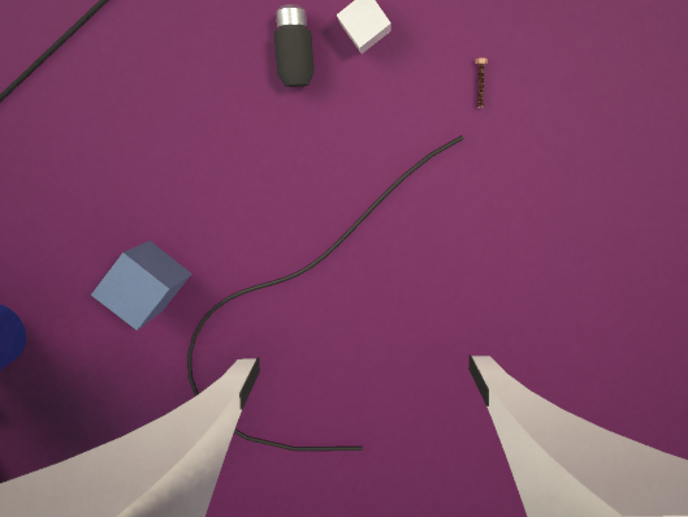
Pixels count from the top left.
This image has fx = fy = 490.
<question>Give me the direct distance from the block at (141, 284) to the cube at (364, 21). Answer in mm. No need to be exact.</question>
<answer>204 mm</answer>
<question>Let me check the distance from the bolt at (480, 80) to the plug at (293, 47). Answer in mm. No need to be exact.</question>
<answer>113 mm</answer>
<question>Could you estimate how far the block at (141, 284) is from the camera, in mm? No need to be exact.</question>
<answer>308 mm</answer>
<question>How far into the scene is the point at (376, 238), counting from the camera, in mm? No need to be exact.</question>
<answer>324 mm</answer>
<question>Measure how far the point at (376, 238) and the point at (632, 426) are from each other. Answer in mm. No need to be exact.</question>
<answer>220 mm</answer>
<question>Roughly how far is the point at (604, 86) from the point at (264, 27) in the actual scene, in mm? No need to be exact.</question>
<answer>211 mm</answer>
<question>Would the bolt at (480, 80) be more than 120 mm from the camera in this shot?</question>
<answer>Yes</answer>
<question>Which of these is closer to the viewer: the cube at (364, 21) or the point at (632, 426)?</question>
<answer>The cube at (364, 21)</answer>
